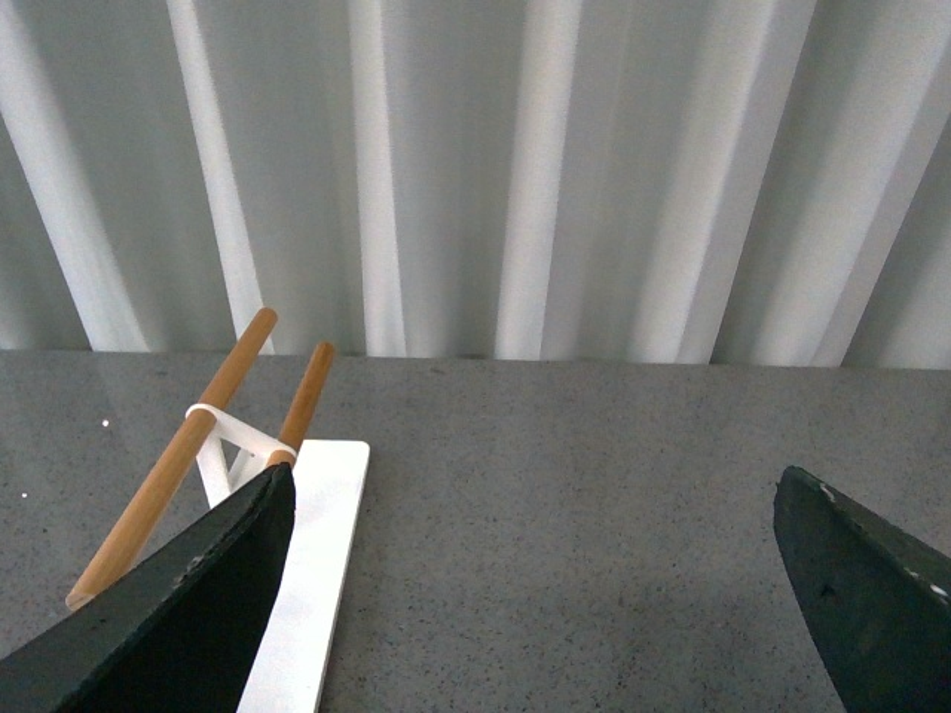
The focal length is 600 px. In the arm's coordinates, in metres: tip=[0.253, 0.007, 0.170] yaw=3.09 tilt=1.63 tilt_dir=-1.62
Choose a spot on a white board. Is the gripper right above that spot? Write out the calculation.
White board: at (320, 557)
Where the gripper would land: below the picture
Error right in the picture ≈ -0.109 m
Error up in the picture ≈ 0.228 m
Picture right, in the arm's axes = (cos(yaw), sin(yaw)) = (cos(3.09), sin(3.09)) = (-0.999, 0.052)
Picture up, in the arm's axes = (-sin(yaw), cos(yaw)) = (-0.052, -0.999)
Move = error right × picture right + error up × picture up = -0.109 × (-0.999, 0.052) + 0.228 × (-0.052, -0.999) = (0.097, -0.233) m
Target = tip + move = (0.253, 0.007) + (0.097, -0.233) = (0.350, -0.226) m
Distance to move = √(0.097² + (-0.233)²) = 0.252 m
Lined up (within 0.02 m)? 0.252 ≥ 0.02, so no
